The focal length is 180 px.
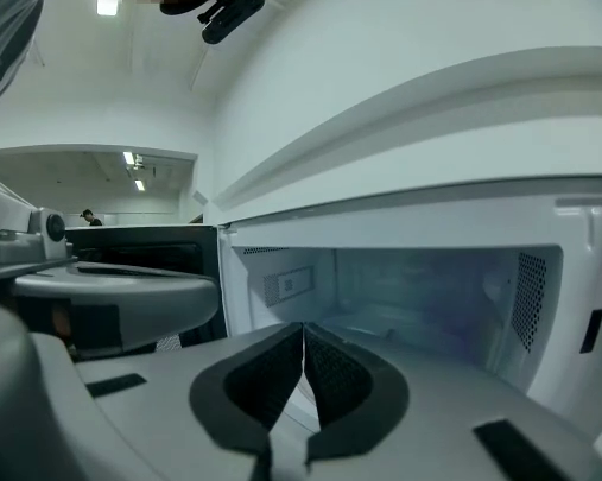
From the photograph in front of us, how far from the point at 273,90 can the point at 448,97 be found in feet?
3.206

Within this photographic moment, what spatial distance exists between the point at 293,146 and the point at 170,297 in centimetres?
94.4

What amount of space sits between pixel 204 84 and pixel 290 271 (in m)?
2.793

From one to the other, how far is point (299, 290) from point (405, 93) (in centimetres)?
68.7

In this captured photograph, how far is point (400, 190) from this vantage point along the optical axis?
0.077 m

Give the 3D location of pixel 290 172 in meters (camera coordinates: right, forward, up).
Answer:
(-0.066, 1.055, 0.414)

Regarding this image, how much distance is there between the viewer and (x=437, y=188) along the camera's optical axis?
0.067 m

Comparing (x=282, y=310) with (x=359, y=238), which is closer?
(x=359, y=238)

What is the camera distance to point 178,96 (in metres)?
1.697

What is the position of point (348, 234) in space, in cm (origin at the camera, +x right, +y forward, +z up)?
(2.7, 10.1, 0.3)

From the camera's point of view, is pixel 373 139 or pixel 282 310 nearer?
pixel 282 310

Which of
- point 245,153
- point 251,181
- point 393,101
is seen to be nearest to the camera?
point 393,101

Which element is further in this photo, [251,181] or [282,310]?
[251,181]

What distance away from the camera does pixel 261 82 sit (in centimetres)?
104.9

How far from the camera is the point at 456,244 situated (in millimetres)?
64

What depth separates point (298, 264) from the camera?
336mm

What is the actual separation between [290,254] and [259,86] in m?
1.427

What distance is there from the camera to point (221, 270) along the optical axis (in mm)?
209

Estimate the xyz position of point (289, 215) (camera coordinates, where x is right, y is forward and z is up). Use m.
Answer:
(-0.009, 0.132, 0.018)

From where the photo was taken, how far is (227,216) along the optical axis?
1926mm

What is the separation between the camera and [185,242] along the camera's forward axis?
0.182 metres

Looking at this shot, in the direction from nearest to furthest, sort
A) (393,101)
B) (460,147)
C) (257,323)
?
(257,323), (460,147), (393,101)

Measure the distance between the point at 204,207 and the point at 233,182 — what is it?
0.990 meters
